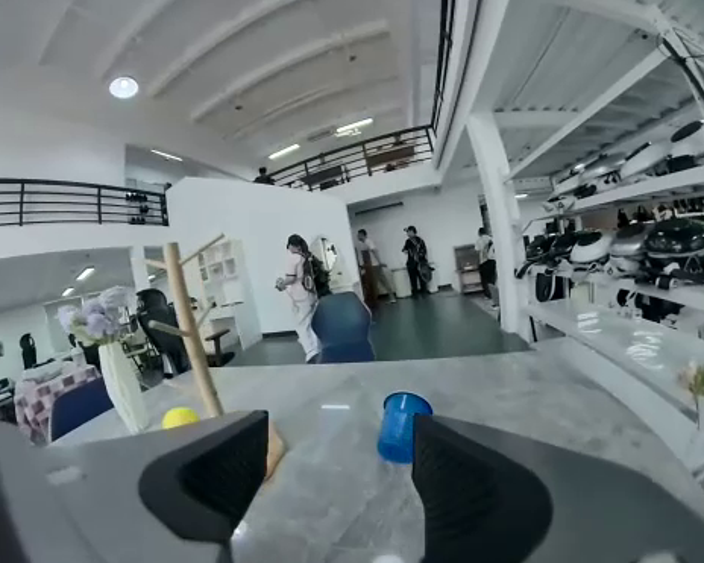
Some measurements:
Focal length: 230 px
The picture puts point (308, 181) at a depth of 5.25 metres.
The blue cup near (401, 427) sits 0.26 metres from the camera.
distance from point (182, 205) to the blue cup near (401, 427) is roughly 5.61 metres
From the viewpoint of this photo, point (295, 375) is 0.58 metres away.
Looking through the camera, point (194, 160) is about 5.26 metres away.
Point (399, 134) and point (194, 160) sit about 5.40 metres from each other.
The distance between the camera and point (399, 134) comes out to 4.63 metres.
